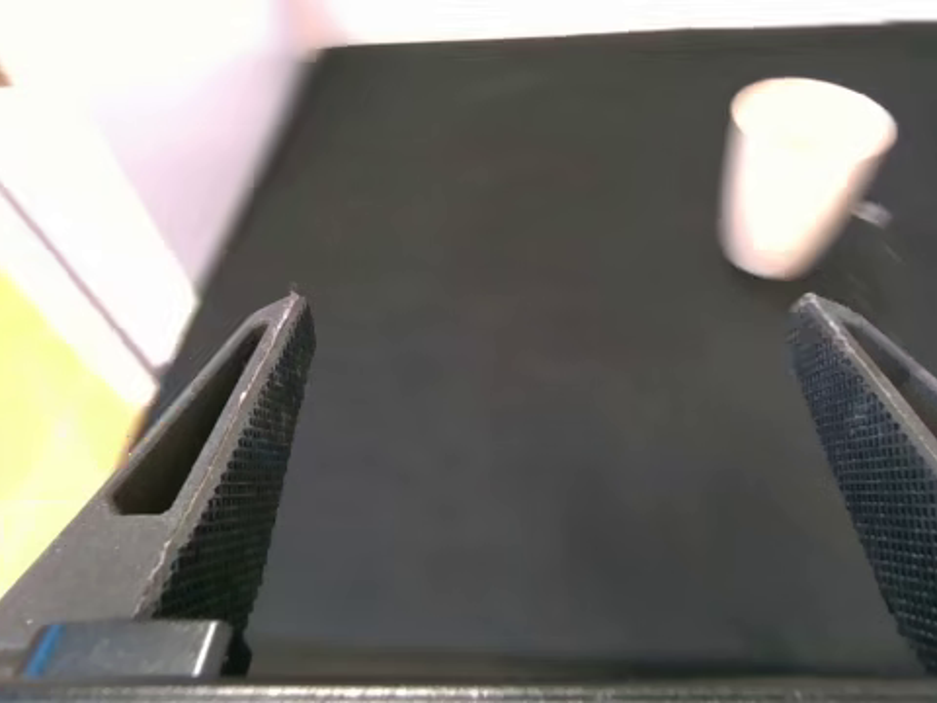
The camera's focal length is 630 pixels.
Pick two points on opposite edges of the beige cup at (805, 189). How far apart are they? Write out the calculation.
Real size ≈ 12.2 cm
Edge pixels: (795, 278), (818, 80)
Size in the image = √((818 − 795)² + (278 − 80)²) = 199 px
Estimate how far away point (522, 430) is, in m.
0.360
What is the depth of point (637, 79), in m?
0.623
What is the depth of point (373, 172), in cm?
54.9
